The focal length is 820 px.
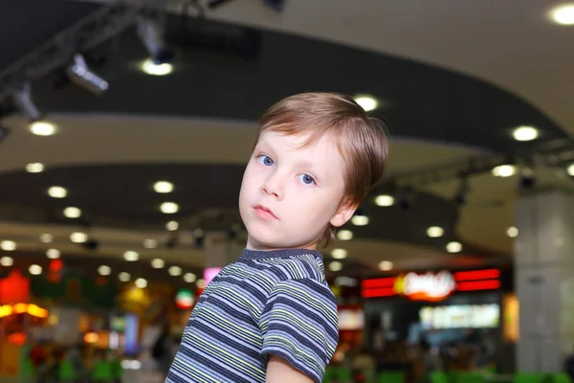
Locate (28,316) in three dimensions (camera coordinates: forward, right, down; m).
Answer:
(20.73, -6.56, 3.16)

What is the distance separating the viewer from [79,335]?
22.0m

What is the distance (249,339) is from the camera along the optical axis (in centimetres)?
90

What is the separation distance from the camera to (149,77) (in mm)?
6371

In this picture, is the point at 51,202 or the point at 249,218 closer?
the point at 249,218

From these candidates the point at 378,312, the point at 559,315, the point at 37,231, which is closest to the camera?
the point at 559,315

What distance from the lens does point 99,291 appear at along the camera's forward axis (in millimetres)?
21984

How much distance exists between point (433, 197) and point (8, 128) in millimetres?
6012

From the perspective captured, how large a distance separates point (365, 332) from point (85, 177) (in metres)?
12.8

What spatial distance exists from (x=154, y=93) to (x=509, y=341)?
510 inches

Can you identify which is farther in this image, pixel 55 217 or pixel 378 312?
pixel 378 312

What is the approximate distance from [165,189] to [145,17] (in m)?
5.55

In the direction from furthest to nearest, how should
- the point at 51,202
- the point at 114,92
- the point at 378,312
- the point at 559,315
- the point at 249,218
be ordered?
the point at 378,312
the point at 51,202
the point at 559,315
the point at 114,92
the point at 249,218

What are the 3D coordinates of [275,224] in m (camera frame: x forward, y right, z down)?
(0.95, -0.01, 0.04)

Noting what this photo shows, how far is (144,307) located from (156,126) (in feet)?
56.4

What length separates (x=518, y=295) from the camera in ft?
33.9

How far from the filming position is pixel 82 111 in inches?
279

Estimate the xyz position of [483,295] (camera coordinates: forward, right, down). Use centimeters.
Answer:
(1806, 434, 229)

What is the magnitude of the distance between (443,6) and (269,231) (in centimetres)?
435

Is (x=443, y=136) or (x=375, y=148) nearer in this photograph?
(x=375, y=148)

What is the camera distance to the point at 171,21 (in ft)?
17.8

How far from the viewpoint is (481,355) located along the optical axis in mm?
17766

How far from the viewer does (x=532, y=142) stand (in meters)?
8.27
